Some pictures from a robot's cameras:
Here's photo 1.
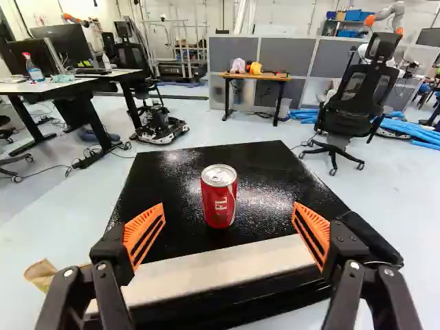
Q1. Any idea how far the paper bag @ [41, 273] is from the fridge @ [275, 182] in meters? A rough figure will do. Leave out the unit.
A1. 1.0

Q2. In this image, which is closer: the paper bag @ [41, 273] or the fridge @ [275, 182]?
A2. fridge

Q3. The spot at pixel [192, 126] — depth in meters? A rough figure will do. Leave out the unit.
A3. 2.7

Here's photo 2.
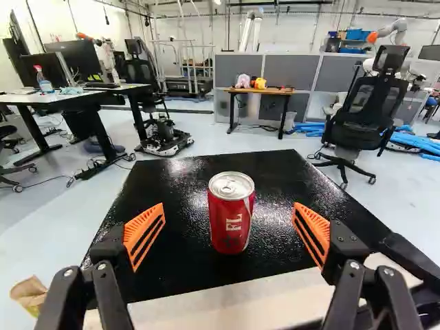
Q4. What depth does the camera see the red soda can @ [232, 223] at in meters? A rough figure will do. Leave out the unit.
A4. 0.2

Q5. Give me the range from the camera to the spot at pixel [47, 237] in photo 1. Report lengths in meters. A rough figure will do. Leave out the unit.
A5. 1.1

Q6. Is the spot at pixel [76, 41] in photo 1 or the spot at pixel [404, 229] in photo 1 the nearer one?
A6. spot at pixel [404, 229] in photo 1

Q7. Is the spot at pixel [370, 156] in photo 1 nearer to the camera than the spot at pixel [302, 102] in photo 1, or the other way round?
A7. spot at pixel [370, 156] in photo 1

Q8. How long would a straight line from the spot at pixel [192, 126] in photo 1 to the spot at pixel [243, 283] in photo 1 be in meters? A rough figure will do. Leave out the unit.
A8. 2.7

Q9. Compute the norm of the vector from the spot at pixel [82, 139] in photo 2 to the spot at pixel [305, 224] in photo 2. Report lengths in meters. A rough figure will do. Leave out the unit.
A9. 3.5

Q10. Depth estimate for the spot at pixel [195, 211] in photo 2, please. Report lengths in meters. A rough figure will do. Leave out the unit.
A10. 0.3

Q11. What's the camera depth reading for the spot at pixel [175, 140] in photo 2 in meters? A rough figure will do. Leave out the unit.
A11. 2.2

